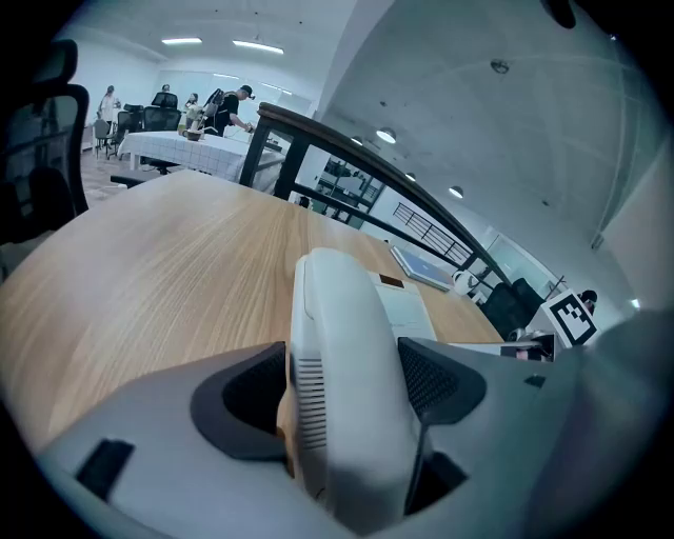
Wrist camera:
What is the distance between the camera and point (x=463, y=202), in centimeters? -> approximately 448.1 centimeters
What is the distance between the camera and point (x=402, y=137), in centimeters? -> approximately 372.9 centimeters
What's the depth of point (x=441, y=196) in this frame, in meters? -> approximately 5.106 meters
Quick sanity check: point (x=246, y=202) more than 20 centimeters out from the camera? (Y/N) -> Y
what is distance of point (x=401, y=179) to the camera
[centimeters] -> approximately 58.5 centimeters
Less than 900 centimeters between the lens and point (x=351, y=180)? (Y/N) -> Y
